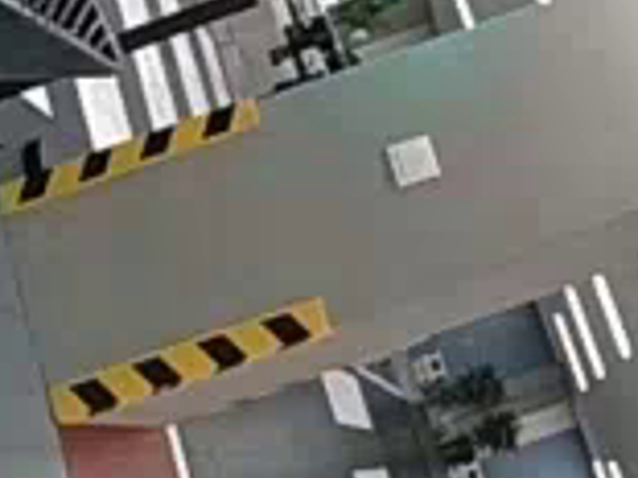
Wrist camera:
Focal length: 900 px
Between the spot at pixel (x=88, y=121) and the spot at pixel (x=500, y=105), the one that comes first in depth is the spot at pixel (x=500, y=105).
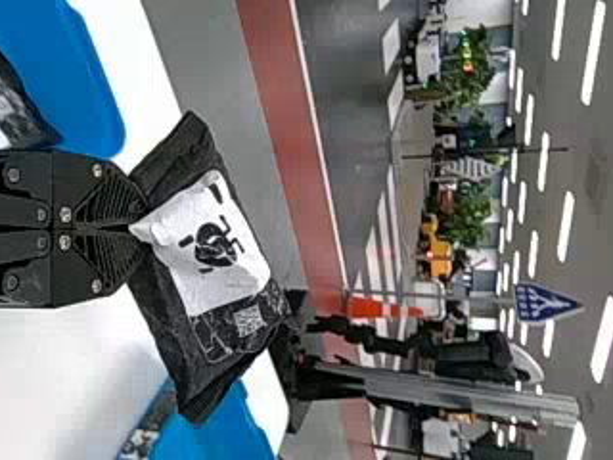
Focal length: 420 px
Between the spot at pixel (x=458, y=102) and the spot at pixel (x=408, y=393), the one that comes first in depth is the spot at pixel (x=408, y=393).
